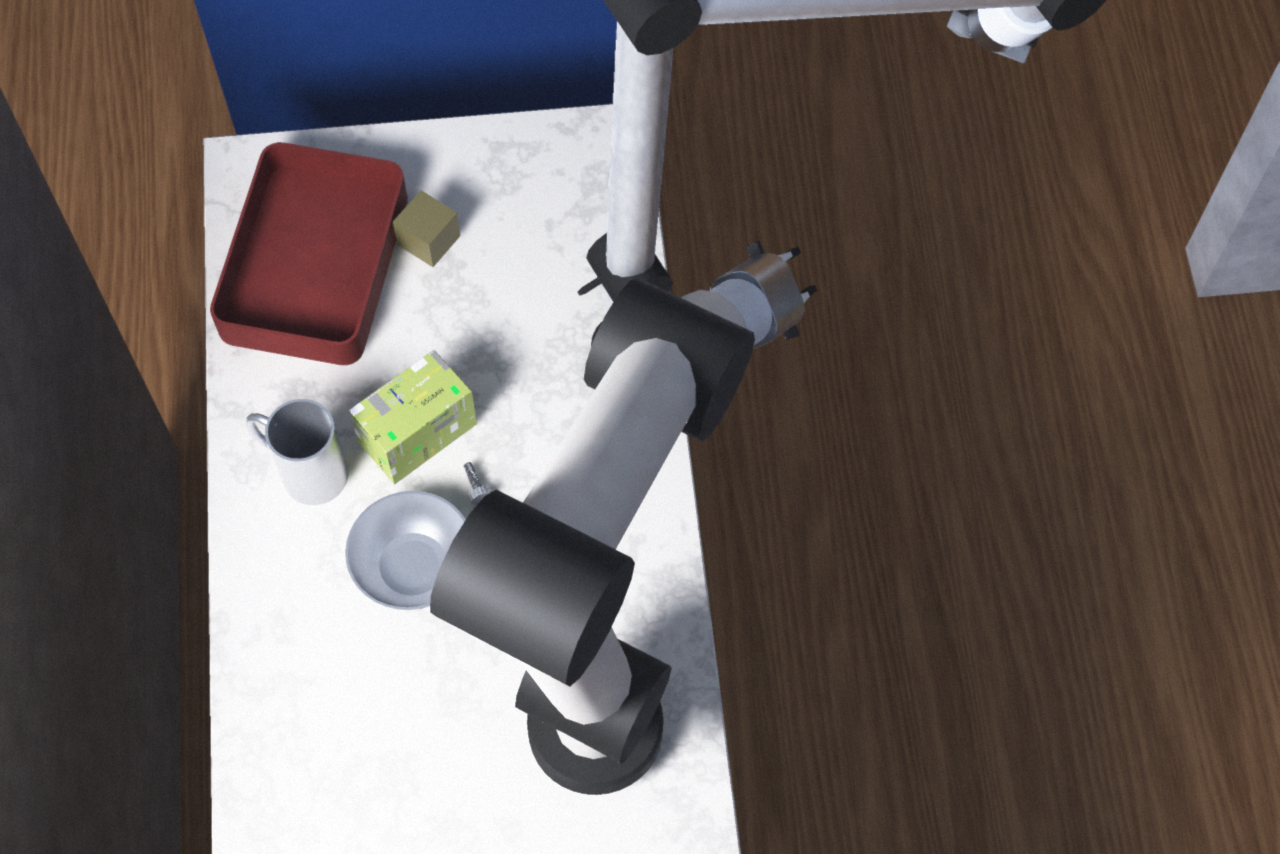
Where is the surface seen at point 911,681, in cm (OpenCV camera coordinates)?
(39.6, 37.1, 288.6)

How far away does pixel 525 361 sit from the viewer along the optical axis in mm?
2159

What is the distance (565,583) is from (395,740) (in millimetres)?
664

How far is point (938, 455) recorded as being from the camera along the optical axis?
3.04 m

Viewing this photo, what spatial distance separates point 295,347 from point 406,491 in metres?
0.22

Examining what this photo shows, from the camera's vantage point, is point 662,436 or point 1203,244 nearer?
point 662,436

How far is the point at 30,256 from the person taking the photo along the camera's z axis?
2.24 meters

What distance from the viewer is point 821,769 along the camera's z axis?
9.283ft

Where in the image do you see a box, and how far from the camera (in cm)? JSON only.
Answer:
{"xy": [414, 416], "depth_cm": 203.8}

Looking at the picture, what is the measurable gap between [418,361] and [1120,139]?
1.65m

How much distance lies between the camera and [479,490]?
2.07m

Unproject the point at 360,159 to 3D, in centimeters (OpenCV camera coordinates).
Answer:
(-31.2, -29.9, 221.3)

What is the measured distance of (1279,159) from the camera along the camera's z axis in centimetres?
279.9

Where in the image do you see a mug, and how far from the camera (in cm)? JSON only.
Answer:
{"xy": [299, 440], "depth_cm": 208.7}

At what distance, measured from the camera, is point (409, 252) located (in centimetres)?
221.5

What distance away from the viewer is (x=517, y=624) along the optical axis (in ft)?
4.53

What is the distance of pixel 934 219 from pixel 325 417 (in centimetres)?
147.7

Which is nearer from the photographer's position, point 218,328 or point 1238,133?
point 218,328

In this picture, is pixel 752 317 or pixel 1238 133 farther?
pixel 1238 133
